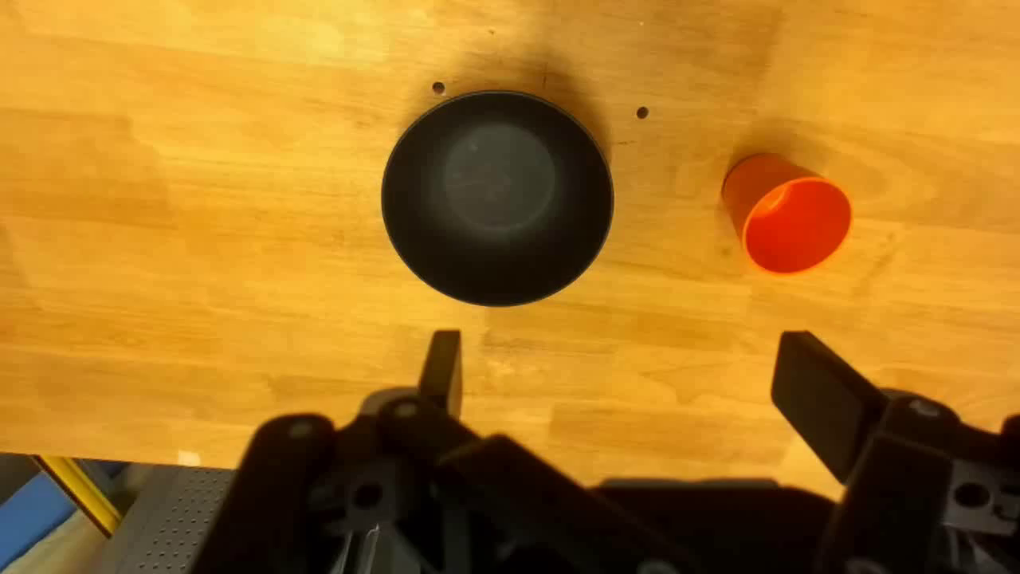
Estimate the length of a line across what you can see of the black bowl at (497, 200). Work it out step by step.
True size ≈ 17.5 cm
Edge pixels: (381, 198), (613, 198)
Size in the image = 613 − 381 = 232 px
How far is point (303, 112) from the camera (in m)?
0.471
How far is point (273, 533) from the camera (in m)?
0.082
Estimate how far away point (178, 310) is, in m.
0.575
